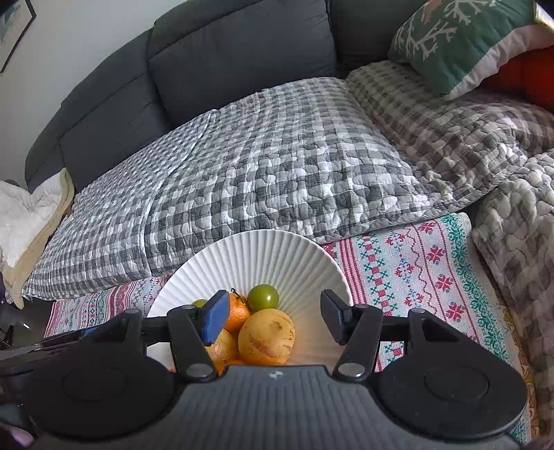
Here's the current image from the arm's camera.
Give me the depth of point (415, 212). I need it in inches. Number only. 8.3
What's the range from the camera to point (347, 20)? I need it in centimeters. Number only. 47.5
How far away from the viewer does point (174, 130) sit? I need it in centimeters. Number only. 70.2
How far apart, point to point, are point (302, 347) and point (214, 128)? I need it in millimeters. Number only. 527
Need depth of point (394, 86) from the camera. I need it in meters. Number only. 0.385
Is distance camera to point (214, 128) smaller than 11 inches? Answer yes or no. no
